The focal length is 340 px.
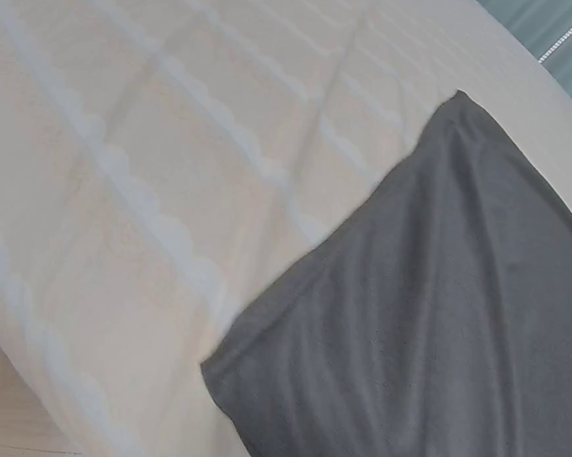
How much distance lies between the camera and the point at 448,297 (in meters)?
0.202

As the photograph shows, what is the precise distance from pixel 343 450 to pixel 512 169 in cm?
36.9

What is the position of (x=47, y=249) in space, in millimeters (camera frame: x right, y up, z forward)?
(-114, -5, 153)

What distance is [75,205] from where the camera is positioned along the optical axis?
0.546ft

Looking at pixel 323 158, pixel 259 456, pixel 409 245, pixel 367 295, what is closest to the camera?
pixel 259 456

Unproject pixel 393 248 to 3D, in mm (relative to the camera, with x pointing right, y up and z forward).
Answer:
(66, -11, 206)

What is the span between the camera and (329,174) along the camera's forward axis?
0.768ft

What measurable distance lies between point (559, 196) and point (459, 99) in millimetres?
193

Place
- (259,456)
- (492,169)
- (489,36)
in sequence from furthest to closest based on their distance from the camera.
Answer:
(489,36)
(492,169)
(259,456)

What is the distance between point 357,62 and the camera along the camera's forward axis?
342 millimetres

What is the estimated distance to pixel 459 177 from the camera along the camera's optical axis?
0.278m

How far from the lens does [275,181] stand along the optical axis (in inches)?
8.37

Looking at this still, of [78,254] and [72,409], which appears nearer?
[72,409]

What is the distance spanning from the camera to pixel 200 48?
0.267 meters

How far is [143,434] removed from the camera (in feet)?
0.403

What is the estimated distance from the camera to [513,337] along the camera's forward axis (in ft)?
0.674

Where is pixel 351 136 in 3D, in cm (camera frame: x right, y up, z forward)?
(4.8, 7.2, 26.6)

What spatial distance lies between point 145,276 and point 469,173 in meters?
0.275

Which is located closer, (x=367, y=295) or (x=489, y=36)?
(x=367, y=295)

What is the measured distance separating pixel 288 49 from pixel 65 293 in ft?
0.887

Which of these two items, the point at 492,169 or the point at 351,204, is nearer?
the point at 351,204

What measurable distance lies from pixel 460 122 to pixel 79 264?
1.217ft

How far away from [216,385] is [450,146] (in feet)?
0.915
